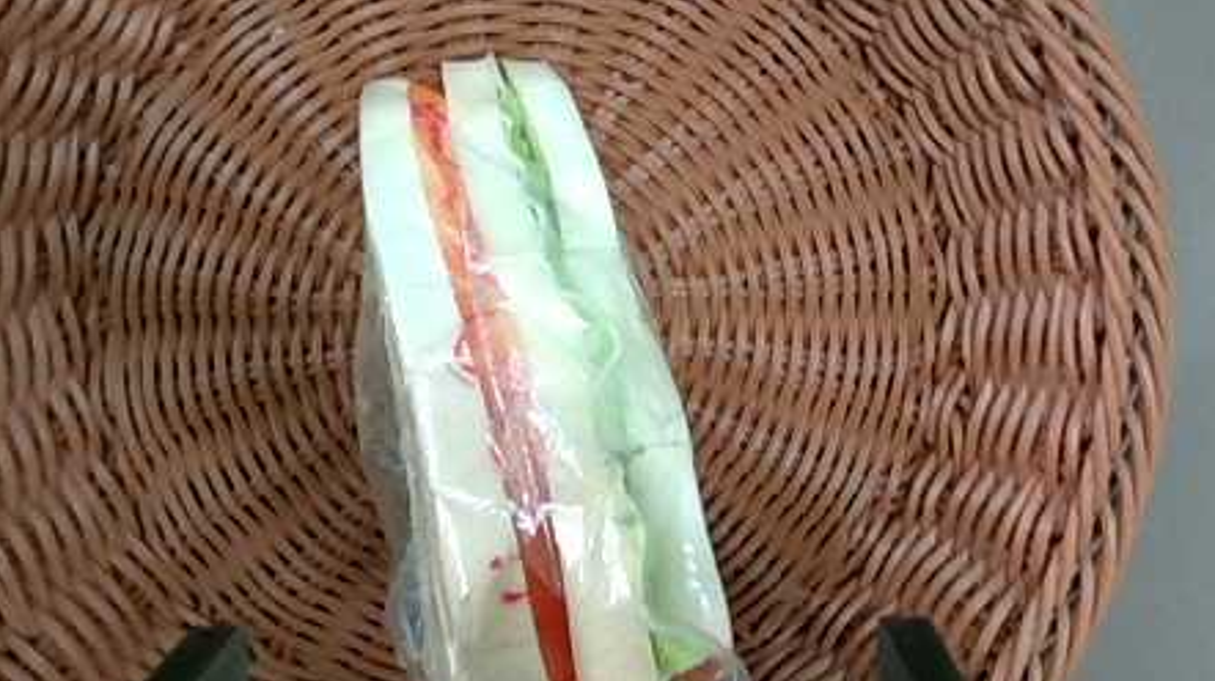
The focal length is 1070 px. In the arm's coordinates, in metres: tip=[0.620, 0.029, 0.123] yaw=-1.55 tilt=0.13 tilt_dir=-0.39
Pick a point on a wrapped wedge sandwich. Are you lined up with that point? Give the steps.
Wrapped wedge sandwich: at (531, 410)
Going straight down, the gripper lands at: (557, 559)
Gap right in the picture ≈ -0.005 m
Gap up in the picture ≈ 0.022 m
Picture right, in the arm's axes = (cos(yaw), sin(yaw)) = (cos(-1.55), sin(-1.55)) = (0.021, -1.000)
Picture up, in the arm's axes = (-sin(yaw), cos(yaw)) = (1.000, 0.021)
Move = gap right * picture right + gap up * picture up = -0.005 * (0.021, -1.000) + 0.022 * (1.000, 0.021) = (0.022, 0.005) m
New position = tip + move = (0.620, 0.029) + (0.022, 0.005) = (0.642, 0.034) m
Distance to move = sqrt(0.022^2 + 0.005^2) = 0.023 m
Lined up (within 0.02 m)? 0.023 >= 0.02, so no
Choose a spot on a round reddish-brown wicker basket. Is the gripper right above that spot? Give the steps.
Round reddish-brown wicker basket: at (53, 124)
Going straight down, the gripper lands at: (557, 559)
Gap right in the picture ≈ -0.120 m
Gap up in the picture ≈ 0.078 m
Picture right, in the arm's axes = (cos(yaw), sin(yaw)) = (cos(-1.55), sin(-1.55)) = (0.021, -1.000)
Picture up, in the arm's axes = (-sin(yaw), cos(yaw)) = (1.000, 0.021)
Move = gap right * picture right + gap up * picture up = -0.120 * (0.021, -1.000) + 0.078 * (1.000, 0.021) = (0.075, 0.122) m
New position = tip + move = (0.620, 0.029) + (0.075, 0.122) = (0.695, 0.151) m
Distance to move = sqrt(0.075^2 + 0.122^2) = 0.143 m
Lined up (within 0.02 m)? 0.143 >= 0.02, so no
